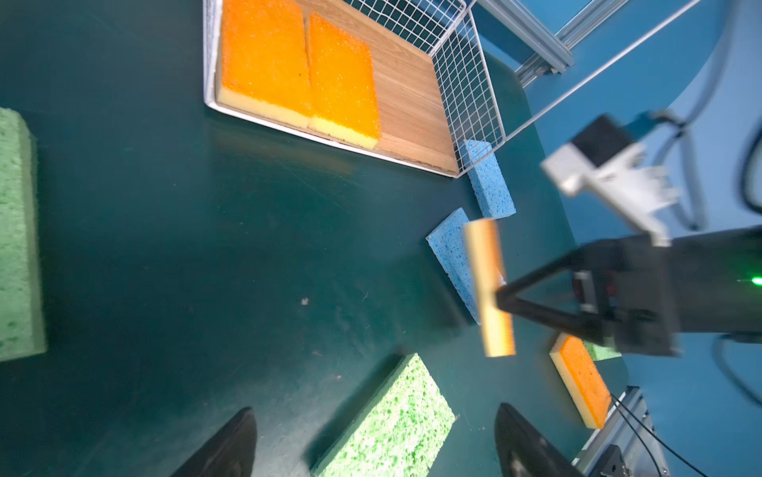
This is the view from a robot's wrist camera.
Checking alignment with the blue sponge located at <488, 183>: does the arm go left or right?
right
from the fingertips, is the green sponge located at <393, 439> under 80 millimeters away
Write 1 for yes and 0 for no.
0
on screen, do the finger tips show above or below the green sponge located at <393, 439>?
above
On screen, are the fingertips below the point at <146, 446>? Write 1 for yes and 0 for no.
0
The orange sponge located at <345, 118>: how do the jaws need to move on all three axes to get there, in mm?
24 millimeters left / 87 millimeters up / 206 millimeters forward
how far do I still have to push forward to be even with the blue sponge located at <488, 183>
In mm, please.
334 millimeters
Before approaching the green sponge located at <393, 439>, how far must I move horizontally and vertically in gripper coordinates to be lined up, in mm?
14 millimeters right / 114 millimeters down
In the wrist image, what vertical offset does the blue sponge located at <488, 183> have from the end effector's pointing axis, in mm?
8 millimeters up
